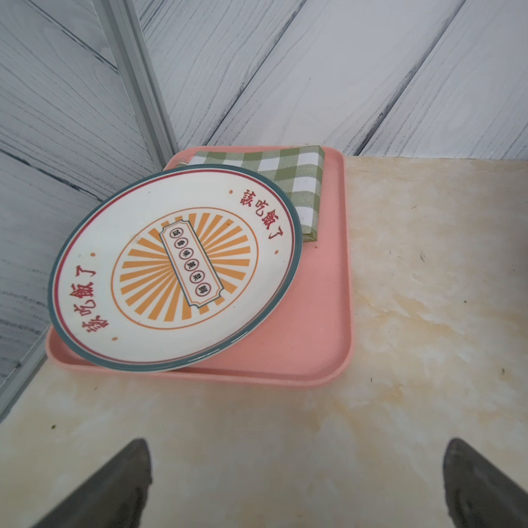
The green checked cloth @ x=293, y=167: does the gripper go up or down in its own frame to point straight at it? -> up
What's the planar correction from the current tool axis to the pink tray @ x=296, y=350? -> 0.007 m right and 0.048 m down
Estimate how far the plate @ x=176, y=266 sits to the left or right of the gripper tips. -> 0.093 m left
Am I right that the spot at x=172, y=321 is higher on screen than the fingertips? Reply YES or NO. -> YES
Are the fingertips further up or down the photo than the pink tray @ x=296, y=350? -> down
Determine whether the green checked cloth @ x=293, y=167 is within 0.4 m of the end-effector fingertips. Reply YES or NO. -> YES
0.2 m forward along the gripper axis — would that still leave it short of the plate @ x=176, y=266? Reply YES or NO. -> NO
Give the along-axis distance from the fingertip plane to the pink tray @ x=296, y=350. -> 0.100 m
